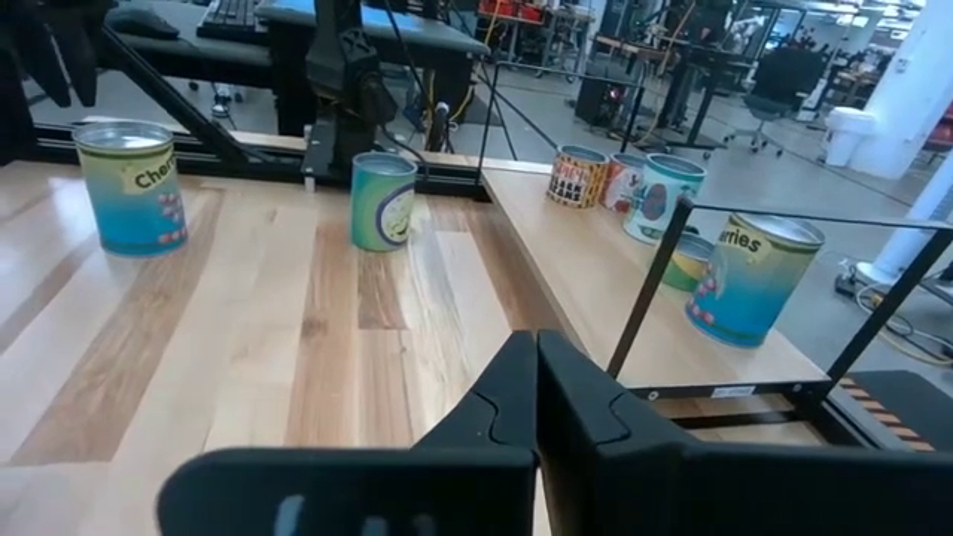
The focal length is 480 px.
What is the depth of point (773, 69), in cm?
446.1
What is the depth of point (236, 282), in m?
0.419
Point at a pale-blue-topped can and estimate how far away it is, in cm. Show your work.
Location: (384, 171)
Opposite edges: (376, 251), (386, 153)
Size in the image = √((386 − 376)² + (251 − 153)²) = 99 px
Actual size ≈ 10.5 cm
Depth = focal length × actual size / size in the image = 480 × 10.5 / 99 = 50.9 cm
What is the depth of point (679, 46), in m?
4.195
